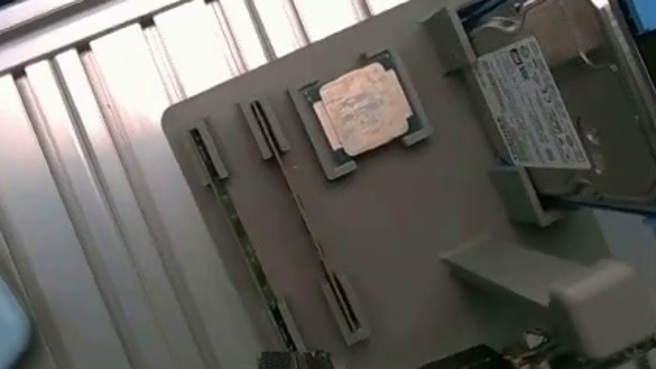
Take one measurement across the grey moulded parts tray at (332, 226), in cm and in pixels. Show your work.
Real span ≈ 16.8 cm
Opposite edges: (229, 273), (494, 156)
Span in pixels = √((494 - 229)² + (273 - 156)²) = 290 px
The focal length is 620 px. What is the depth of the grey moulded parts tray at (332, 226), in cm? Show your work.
Distance = focal length × real span / span in pixels = 620 × 16.8 / 290 = 35.9 cm
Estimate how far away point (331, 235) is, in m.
0.351
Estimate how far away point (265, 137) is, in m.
0.328
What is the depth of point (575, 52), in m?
0.234
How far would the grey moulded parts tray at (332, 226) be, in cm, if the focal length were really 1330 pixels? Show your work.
Distance = focal length × real span / span in pixels = 1330 × 16.8 / 290 = 77.0 cm
